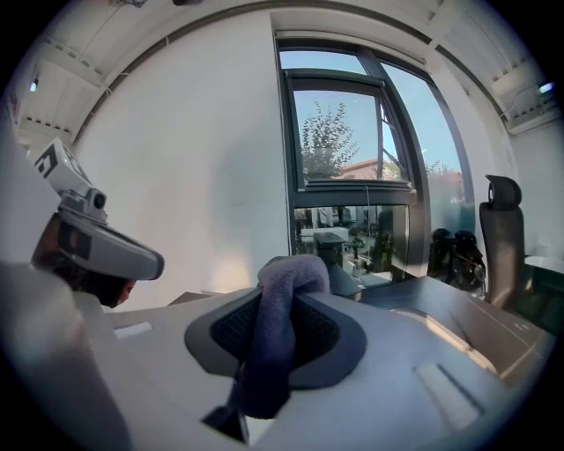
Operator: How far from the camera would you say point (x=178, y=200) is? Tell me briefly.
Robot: Around 38.4cm.
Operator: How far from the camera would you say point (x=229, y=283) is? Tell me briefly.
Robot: Around 37.8cm.
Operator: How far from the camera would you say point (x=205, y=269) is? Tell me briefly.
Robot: Around 38.3cm.
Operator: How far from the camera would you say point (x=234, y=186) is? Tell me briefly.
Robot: Around 36.4cm.
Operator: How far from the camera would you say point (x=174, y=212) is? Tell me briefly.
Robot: Around 38.7cm.
